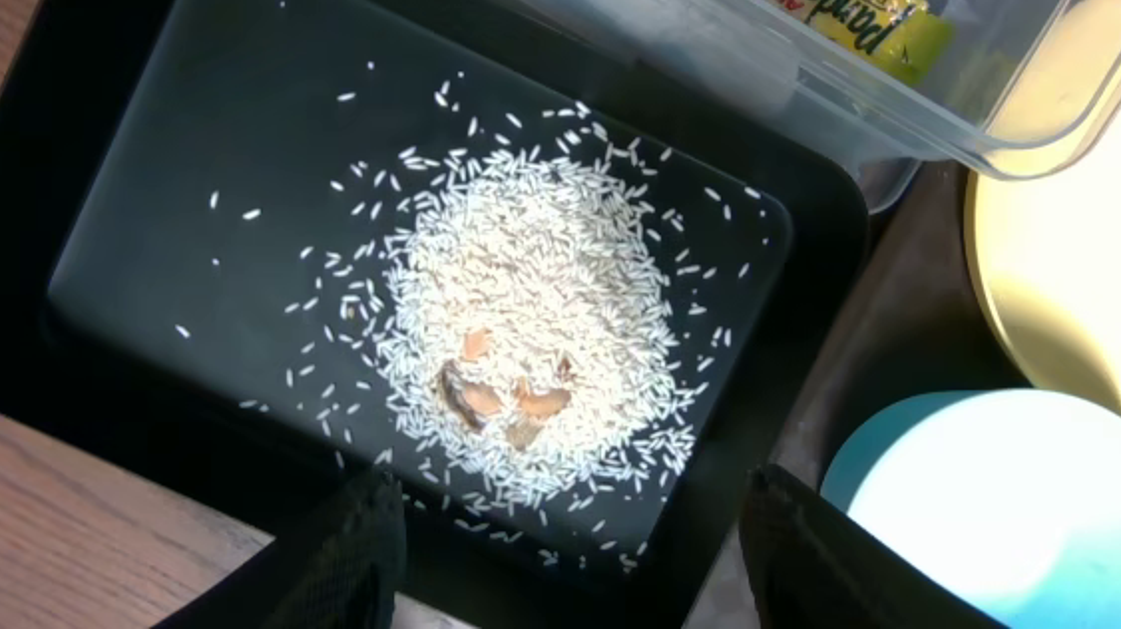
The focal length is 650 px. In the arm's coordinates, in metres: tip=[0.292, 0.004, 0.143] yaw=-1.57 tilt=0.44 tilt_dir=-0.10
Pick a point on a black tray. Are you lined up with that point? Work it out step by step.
Black tray: pixel (104, 401)
Where the gripper would land: (544, 356)
Gap right in the picture ≈ -0.160 m
Gap up in the picture ≈ -0.018 m
Picture right, in the arm's axes = (cos(yaw), sin(yaw)) = (cos(-1.57), sin(-1.57)) = (0.001, -1.000)
Picture up, in the arm's axes = (-sin(yaw), cos(yaw)) = (1.000, 0.001)
Move = gap right · picture right + gap up · picture up = -0.160 · (0.001, -1.000) + (-0.018) · (1.000, 0.001) = (-0.018, 0.160) m
New position = tip + move = (0.292, 0.004) + (-0.018, 0.160) = (0.274, 0.164) m
Length of the move = √((-0.018)² + 0.160²) = 0.161 m
Lined up (within 0.02 m)? 0.161 ≥ 0.02, so no
